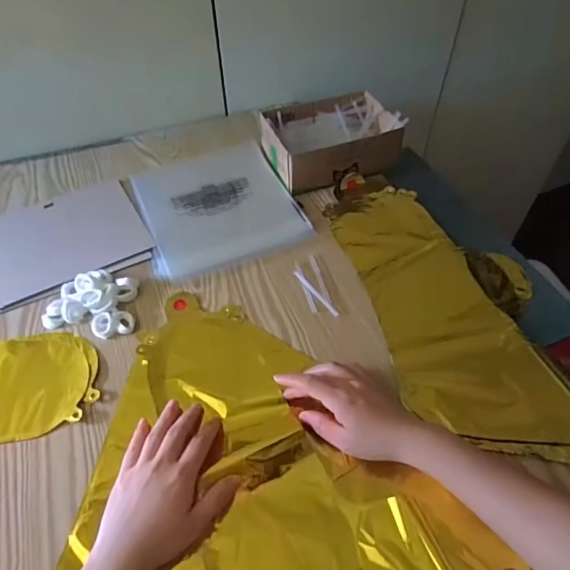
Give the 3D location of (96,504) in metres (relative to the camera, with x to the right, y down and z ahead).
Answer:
(-0.169, 0.197, 0.403)

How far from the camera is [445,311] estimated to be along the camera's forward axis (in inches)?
20.71

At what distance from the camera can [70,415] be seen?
448 millimetres

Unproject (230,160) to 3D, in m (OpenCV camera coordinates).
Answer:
(-0.087, -0.201, 0.724)

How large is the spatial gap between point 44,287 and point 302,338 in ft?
1.090

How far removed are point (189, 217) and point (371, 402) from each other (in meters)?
0.370

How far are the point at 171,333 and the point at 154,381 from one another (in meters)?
0.062

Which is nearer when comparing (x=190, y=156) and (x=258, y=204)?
(x=258, y=204)

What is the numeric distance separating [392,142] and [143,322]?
1.421 ft

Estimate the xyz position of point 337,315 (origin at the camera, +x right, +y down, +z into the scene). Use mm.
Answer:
(61, 36, 526)

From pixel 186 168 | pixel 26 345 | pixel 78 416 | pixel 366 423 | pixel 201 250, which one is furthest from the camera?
pixel 186 168

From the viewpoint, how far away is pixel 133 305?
53.9cm

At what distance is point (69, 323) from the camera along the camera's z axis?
0.515m

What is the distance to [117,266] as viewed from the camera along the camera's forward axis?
0.578m

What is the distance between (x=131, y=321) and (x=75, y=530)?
0.215 meters

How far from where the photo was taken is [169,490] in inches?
14.63

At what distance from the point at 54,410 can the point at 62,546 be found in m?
0.128

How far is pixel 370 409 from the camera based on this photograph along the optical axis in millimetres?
402

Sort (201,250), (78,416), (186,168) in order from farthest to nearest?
(186,168) > (201,250) > (78,416)

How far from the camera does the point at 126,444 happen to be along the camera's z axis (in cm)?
43.6

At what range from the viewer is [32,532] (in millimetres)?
389

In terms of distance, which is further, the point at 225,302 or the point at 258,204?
the point at 258,204

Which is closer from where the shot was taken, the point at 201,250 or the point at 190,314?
the point at 190,314
